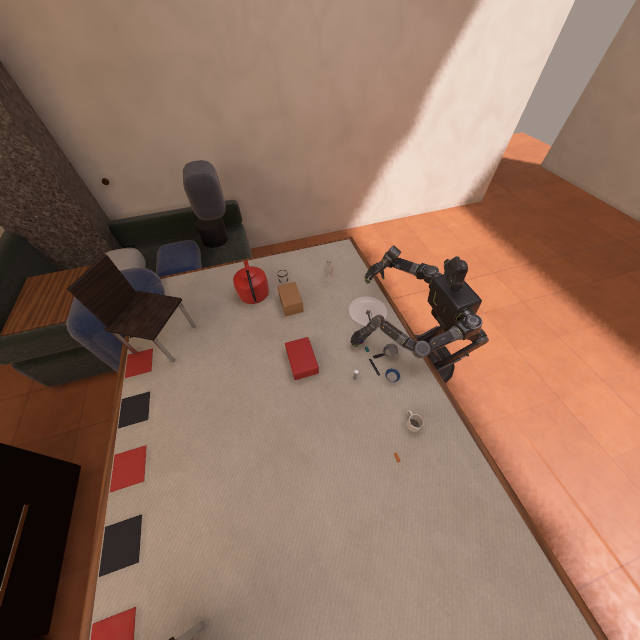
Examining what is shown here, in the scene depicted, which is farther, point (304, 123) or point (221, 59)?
point (304, 123)

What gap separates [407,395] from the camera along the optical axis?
1.641 metres

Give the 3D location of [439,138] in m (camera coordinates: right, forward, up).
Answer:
(1.455, 3.387, 2.210)

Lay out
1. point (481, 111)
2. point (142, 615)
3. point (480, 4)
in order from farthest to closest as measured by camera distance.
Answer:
point (481, 111) → point (480, 4) → point (142, 615)

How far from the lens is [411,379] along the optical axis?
1.703 m

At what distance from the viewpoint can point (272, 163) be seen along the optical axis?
9.940ft

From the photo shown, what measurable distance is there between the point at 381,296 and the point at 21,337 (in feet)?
8.836

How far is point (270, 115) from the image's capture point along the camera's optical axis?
2.695 m

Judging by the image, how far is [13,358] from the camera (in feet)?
7.031

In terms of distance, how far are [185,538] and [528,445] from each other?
244.0cm

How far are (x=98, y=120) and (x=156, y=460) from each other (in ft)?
9.128

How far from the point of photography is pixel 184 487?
4.508 feet

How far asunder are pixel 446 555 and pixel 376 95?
12.105ft

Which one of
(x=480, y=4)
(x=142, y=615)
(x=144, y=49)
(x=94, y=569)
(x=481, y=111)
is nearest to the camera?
(x=142, y=615)

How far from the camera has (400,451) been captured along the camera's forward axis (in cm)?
145.6

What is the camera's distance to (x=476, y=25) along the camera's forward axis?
264.6 centimetres

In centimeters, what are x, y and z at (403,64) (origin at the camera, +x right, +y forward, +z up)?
(81.3, 270.6, 248.6)

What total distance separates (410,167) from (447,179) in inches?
27.17

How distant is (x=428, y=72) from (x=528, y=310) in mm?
2683

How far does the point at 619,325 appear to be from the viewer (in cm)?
288.1

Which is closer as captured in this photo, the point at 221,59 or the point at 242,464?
the point at 242,464

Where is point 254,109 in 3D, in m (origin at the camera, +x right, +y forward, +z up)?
(-0.617, 2.621, 1.984)

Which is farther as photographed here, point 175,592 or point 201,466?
point 201,466
